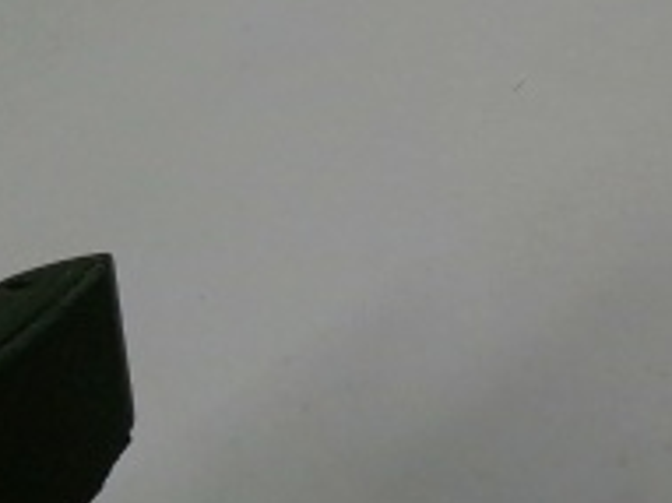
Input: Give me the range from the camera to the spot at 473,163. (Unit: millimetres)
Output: Approx. 204 mm
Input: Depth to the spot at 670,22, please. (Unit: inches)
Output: Approx. 8.4 in
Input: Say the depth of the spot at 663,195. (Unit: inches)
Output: Approx. 7.1 in
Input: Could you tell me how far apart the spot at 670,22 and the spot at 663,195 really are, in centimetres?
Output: Approx. 6.4 cm
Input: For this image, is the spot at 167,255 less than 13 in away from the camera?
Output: Yes
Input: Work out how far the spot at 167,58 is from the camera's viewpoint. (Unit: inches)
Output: Approx. 10.5 in
